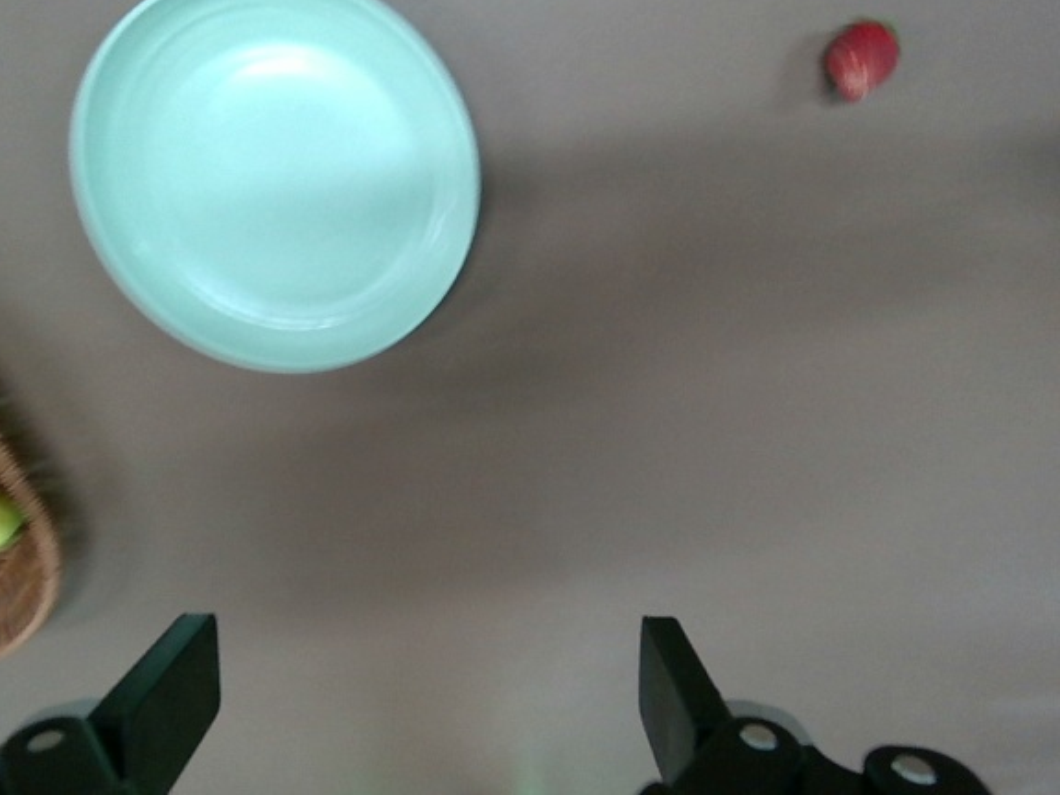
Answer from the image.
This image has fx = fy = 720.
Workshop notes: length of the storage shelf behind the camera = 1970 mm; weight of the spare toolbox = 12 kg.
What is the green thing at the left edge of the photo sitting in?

A brown basket

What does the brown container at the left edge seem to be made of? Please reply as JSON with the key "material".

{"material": "wicker"}

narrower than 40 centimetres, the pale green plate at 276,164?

Yes

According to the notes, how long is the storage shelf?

The storage shelf is 1970 mm long.

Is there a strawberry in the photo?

Yes, there is a red strawberry near the top right.

